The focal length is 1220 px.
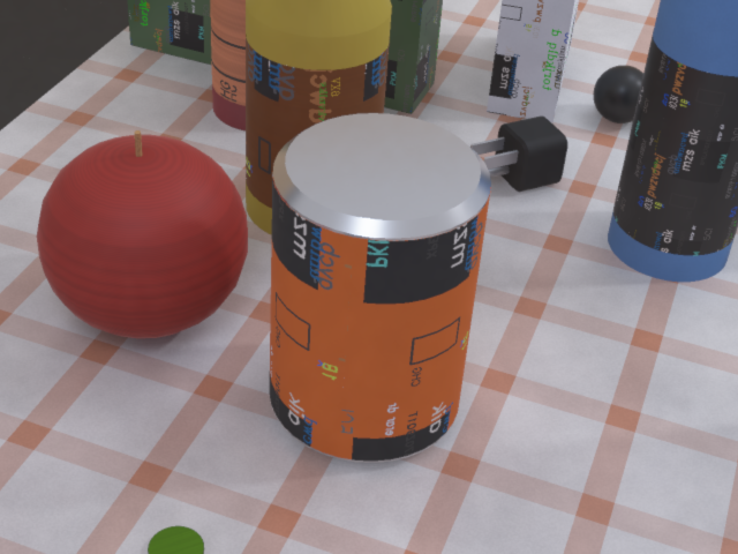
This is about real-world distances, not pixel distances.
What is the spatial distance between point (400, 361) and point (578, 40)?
1.235 ft

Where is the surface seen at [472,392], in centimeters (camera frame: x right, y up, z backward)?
(4.1, -4.6, -48.7)

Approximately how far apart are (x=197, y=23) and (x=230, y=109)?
0.072 metres

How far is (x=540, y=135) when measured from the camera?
1.935 feet

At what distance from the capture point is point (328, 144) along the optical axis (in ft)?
1.374

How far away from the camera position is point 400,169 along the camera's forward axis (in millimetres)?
410

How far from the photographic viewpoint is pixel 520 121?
59.9cm

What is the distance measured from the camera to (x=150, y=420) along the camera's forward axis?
1.520 feet

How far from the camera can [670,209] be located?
0.531 meters

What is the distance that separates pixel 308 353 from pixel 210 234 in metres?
0.069

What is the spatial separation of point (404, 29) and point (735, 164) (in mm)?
192

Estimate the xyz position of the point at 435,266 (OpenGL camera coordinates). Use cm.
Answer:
(2.2, 0.4, -39.8)

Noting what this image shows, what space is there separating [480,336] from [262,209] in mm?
118

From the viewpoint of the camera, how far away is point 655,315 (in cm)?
53.2

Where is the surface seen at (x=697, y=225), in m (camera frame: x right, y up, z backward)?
(0.142, 0.022, -0.533)

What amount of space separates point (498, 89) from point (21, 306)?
0.279 metres

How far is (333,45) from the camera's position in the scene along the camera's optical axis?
497mm

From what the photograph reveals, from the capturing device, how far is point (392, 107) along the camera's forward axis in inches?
25.82
